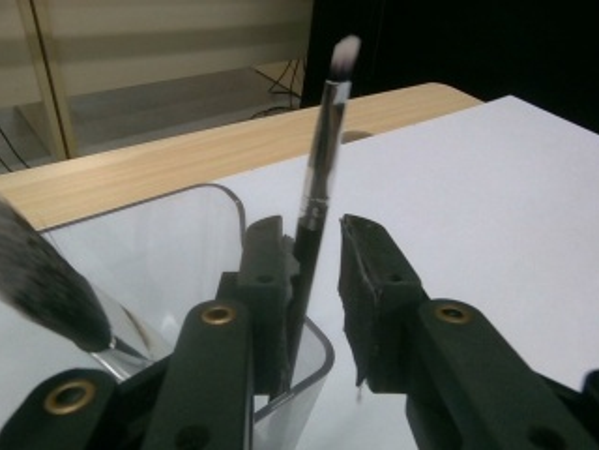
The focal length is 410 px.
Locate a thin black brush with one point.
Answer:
[324,141]

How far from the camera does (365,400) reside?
0.184 metres

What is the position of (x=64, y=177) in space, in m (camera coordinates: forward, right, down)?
(0.297, -0.179, -0.036)

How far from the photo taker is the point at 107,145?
1468 mm

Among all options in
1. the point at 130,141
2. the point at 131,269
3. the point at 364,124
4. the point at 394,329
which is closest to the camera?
the point at 394,329

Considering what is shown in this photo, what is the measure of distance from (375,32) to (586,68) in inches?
24.95

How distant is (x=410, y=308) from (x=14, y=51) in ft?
4.294

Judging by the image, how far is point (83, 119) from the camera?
1.575 meters

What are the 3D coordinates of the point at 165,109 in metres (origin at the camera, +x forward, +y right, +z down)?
(1.751, -0.591, -0.507)

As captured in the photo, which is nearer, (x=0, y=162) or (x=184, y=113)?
(x=0, y=162)

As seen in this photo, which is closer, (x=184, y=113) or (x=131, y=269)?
(x=131, y=269)

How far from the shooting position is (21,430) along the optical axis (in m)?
0.049

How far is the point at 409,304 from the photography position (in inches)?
3.03

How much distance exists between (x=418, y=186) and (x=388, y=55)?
113.4 centimetres

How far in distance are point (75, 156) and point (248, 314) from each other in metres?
1.491

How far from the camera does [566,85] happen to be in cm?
90.5

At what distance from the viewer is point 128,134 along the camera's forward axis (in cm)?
155.6

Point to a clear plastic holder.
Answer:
(158, 235)

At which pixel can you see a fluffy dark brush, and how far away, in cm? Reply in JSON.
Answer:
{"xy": [30, 272], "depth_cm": 7.6}

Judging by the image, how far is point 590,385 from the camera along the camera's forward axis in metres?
0.059
